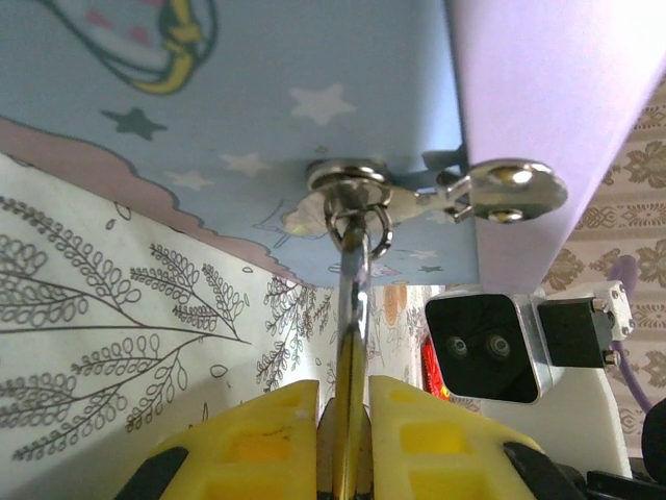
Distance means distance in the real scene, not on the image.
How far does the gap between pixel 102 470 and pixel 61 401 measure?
0.015 meters

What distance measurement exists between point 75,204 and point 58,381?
0.090 feet

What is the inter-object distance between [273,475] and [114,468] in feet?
0.106

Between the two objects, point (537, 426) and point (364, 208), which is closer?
point (364, 208)

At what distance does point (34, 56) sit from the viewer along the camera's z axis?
0.127 ft

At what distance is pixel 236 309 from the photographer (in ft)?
0.344

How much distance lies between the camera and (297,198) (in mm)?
67

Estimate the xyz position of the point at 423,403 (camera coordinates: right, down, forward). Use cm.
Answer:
(1.6, 2.9, 7.6)

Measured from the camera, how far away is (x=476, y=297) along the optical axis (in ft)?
0.499

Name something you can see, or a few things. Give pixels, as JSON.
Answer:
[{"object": "hasp ring", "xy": [355, 196]}]

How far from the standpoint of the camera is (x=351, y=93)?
41 mm

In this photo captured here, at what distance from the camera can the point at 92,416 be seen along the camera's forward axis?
2.58 inches

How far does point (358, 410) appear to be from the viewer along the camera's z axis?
0.214 ft

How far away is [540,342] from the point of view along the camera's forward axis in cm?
14.3

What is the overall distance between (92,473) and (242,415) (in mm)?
25

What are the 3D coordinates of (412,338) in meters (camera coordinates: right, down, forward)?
(0.063, 0.072, 0.337)

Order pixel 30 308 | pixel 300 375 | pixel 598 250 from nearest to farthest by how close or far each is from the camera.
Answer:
pixel 30 308
pixel 300 375
pixel 598 250

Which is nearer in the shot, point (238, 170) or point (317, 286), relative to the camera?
point (238, 170)
